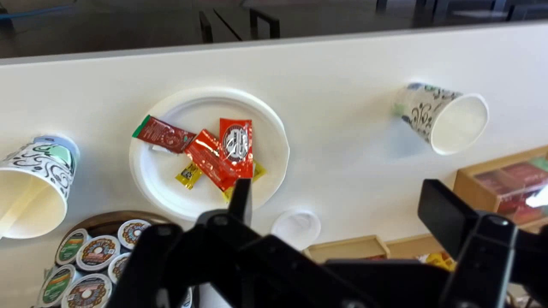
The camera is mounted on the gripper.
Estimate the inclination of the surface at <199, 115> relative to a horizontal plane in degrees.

approx. 7 deg

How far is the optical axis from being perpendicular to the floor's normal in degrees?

approx. 57 deg

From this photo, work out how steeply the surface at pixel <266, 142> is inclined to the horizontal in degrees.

approx. 17 deg

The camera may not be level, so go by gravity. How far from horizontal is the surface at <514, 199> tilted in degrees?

approx. 6 deg

